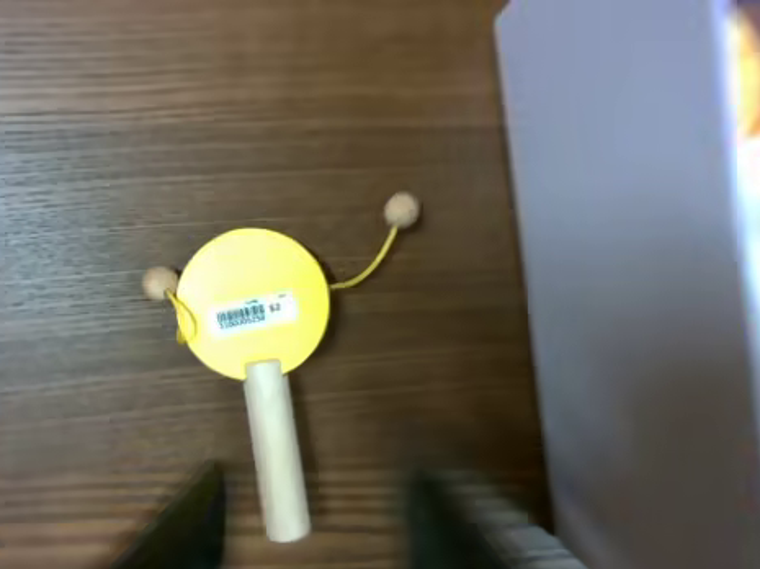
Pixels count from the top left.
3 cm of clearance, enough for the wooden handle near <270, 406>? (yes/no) yes
